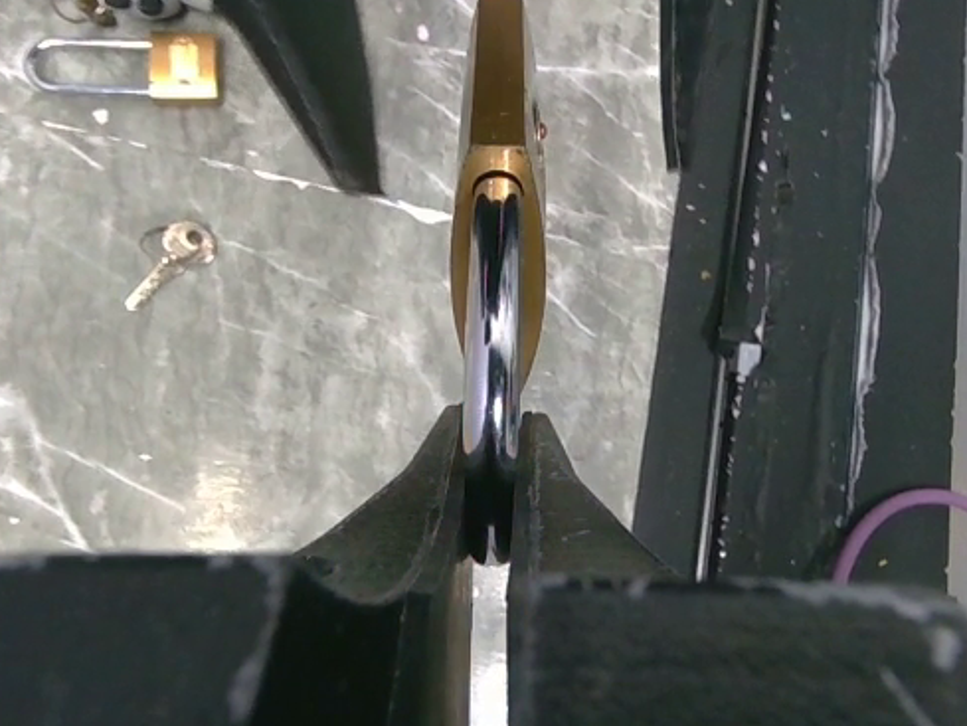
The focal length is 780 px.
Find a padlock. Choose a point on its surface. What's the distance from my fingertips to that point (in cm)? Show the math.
Where the fingertips would meet: pixel (506, 431), depth ≈ 14.9 cm
Padlock: pixel (180, 58), depth ≈ 31.9 cm
Ahead = object depth - fingertip depth = 31.9 - 14.9 = 17.0 cm
Right of the fingertips ≈ -14.2 cm
Down from the fingertips ≈ -13.4 cm
Total distance = √(ahead² + right² + down²) = √(17.0² + (-14.2)² + (-13.4)²) = 25.9 cm
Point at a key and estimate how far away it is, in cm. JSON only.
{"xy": [186, 240], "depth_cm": 31.9}
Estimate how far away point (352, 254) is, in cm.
33.4
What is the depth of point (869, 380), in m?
0.377
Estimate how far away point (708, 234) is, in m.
0.378
